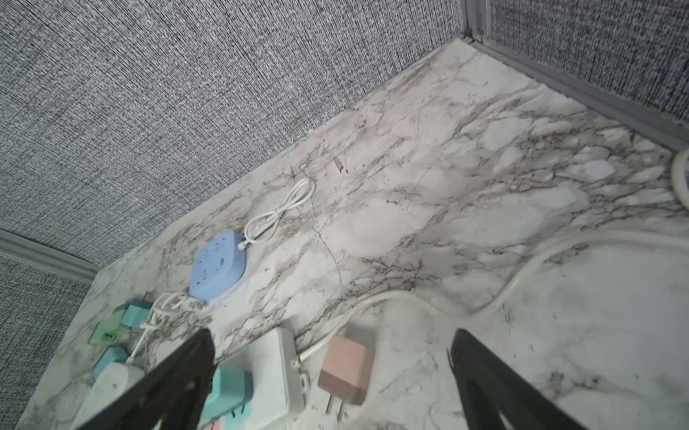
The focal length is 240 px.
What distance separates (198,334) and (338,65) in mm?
478

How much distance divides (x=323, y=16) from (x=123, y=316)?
657mm

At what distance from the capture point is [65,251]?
0.690 m

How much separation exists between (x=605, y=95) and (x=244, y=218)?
0.585 m

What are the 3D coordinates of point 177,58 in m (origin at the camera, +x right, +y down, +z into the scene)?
(-0.276, -0.245, 0.419)

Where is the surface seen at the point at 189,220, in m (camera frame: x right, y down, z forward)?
(-0.383, 0.028, 0.631)

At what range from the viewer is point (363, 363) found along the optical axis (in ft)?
0.733

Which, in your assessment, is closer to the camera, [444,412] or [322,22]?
[444,412]

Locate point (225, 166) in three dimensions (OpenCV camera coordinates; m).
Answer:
(-0.262, -0.093, 0.573)

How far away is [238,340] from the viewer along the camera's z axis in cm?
33.8

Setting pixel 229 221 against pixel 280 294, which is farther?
pixel 229 221

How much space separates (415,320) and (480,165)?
19.5 centimetres

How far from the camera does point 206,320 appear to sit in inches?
15.48

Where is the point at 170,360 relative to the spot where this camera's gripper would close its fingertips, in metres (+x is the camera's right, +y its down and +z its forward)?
(-0.053, -0.006, -0.019)

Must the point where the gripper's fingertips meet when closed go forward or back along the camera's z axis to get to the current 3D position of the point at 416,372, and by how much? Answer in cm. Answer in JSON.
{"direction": "forward", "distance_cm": 12.5}

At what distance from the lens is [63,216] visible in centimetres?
61.0

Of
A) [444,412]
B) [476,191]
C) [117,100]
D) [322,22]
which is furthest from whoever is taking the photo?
[117,100]

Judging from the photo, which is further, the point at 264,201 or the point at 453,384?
the point at 264,201

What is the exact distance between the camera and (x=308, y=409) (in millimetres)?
249

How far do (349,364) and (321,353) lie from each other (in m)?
0.057

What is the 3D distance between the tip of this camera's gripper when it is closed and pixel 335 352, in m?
0.166

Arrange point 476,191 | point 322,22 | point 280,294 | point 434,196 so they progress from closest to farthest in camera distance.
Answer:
point 476,191 → point 434,196 → point 280,294 → point 322,22

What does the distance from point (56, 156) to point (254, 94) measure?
1.457 feet

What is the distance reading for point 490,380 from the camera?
0.241ft

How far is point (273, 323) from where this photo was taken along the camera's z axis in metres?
0.327

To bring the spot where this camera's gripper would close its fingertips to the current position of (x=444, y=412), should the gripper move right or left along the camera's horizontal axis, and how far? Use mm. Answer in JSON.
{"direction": "right", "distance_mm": 88}

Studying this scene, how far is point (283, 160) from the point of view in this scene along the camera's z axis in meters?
0.559
